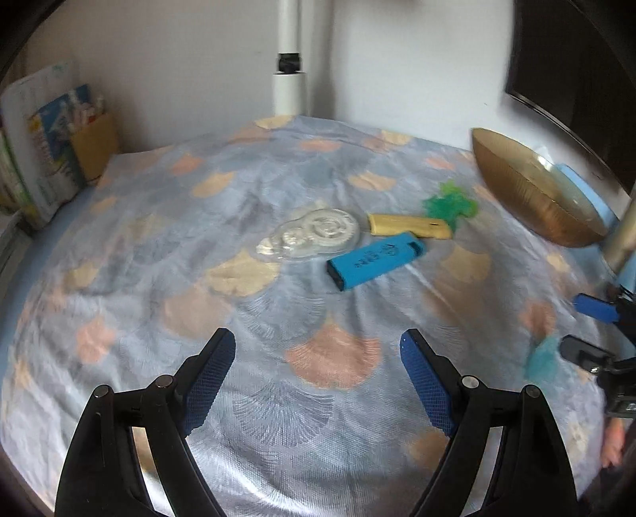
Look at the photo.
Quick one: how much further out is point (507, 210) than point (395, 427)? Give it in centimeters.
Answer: 14.3 centimetres
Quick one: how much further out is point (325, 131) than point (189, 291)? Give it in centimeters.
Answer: 13.5 centimetres
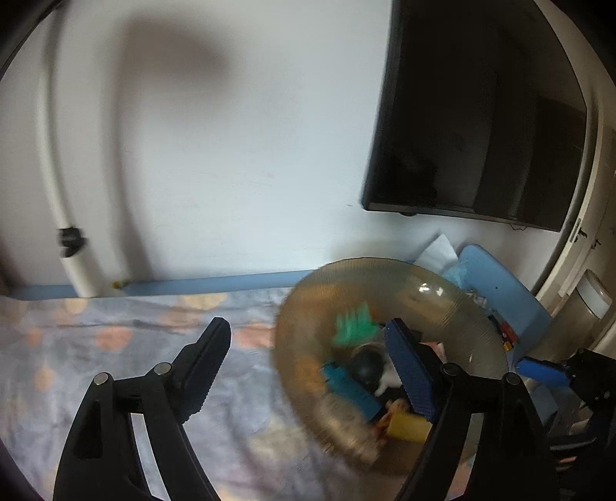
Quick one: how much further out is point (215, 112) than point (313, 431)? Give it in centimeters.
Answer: 7.8 centimetres
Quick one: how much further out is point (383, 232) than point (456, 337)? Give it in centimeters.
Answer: 11.5 centimetres
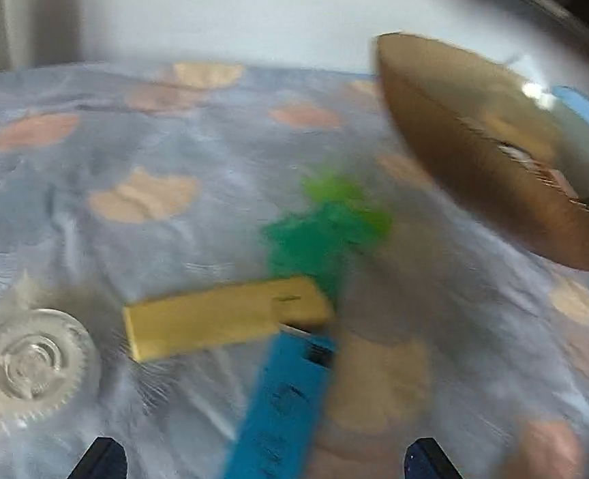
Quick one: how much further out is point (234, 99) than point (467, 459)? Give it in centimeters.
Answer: 15.9 centimetres
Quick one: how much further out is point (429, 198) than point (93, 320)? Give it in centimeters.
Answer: 11.4 centimetres
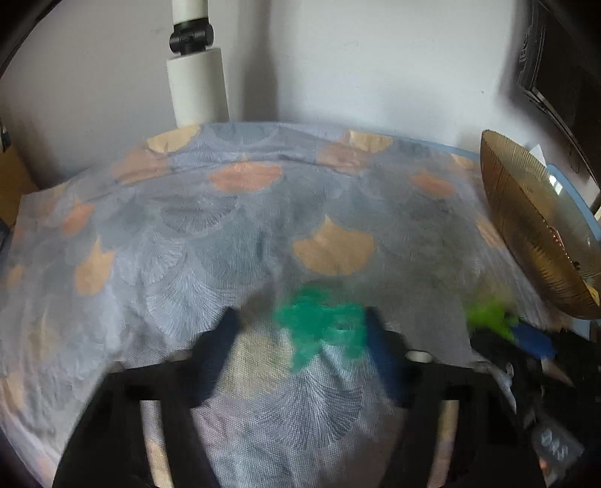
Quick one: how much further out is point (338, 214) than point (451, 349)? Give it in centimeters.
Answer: 5.9 centimetres
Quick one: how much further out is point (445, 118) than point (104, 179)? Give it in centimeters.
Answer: 8.7 centimetres
